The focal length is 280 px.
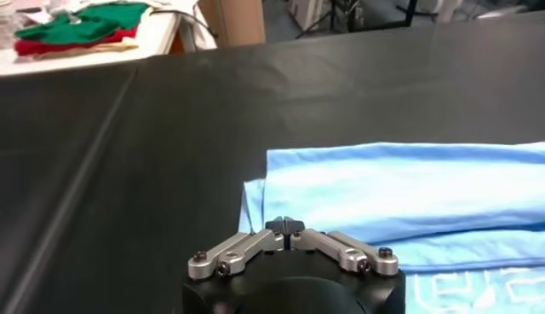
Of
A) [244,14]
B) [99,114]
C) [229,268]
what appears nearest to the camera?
[229,268]

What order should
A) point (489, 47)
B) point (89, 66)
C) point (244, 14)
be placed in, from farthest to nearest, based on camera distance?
1. point (244, 14)
2. point (89, 66)
3. point (489, 47)

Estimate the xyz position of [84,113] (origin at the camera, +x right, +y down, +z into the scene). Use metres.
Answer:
(-0.279, -0.067, 0.411)

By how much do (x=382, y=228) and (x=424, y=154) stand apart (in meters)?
0.100

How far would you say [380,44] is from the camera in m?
0.485

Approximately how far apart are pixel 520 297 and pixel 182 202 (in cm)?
28.4

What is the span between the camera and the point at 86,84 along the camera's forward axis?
0.467 m

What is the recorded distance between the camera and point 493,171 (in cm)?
27.3

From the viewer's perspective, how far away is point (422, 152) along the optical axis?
0.294 meters

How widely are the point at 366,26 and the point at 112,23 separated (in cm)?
245.5

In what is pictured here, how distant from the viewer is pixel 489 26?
504mm

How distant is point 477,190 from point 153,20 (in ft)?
2.383

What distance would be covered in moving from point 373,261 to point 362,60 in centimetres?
37.7

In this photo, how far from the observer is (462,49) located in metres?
0.453

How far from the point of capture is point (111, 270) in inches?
9.38

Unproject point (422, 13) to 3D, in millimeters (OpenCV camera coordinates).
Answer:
(1365, -1315, 2522)

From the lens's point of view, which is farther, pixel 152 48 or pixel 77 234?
pixel 152 48

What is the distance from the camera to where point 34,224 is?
277 millimetres

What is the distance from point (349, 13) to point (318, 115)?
203.6cm

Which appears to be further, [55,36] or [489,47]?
[55,36]

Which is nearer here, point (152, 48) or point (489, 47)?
point (489, 47)

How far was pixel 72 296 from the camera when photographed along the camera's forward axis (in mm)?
226

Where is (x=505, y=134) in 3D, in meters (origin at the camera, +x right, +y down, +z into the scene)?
(0.268, -0.027, 0.319)
